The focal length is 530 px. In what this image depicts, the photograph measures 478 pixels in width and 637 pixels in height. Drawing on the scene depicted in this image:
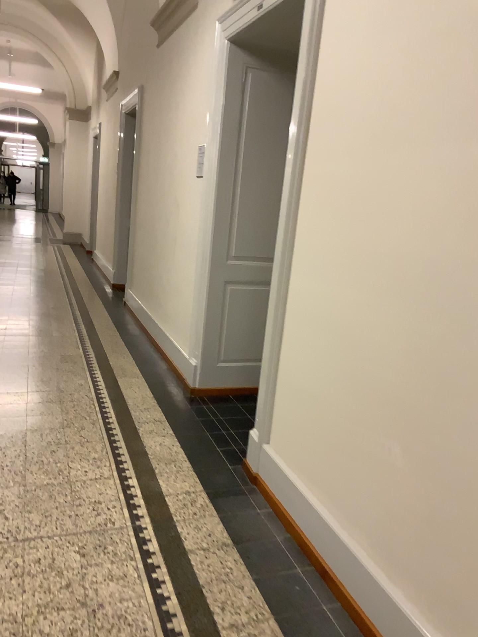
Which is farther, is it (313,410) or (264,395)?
(264,395)

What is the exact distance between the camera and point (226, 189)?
3.48 meters

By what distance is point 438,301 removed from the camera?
1.55m

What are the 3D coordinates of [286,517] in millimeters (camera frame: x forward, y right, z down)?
(2346, 214, 916)

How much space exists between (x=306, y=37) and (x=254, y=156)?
1140mm

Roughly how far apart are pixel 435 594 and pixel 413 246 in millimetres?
1036

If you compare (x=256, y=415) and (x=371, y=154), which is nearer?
(x=371, y=154)

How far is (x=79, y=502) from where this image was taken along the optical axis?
2.33m

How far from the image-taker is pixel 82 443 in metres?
2.88

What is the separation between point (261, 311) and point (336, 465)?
1887 millimetres

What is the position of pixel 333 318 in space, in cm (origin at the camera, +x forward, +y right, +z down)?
(211, 38, 3)

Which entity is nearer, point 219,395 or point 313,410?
point 313,410

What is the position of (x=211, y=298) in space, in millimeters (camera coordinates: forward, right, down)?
(3553, -178, -87)

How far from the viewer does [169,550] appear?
2.08 metres

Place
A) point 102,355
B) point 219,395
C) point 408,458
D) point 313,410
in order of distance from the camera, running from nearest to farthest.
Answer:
point 408,458
point 313,410
point 219,395
point 102,355

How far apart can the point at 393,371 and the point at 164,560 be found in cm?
113

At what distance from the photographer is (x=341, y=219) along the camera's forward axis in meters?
2.08

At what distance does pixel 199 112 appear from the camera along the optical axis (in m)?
4.02

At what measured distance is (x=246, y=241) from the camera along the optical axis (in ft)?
11.9

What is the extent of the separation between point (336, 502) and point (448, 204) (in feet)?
3.95

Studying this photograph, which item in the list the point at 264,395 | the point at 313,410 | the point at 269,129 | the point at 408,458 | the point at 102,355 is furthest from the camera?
the point at 102,355

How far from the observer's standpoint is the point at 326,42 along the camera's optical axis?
2182 mm

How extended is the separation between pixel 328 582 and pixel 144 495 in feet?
2.98
